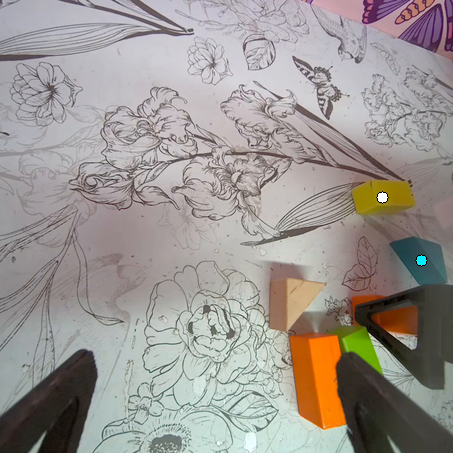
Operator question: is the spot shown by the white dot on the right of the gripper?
Yes
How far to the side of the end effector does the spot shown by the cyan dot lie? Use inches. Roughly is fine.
Right: 9 inches
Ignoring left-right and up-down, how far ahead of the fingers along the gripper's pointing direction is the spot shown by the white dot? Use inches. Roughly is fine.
Roughly 8 inches
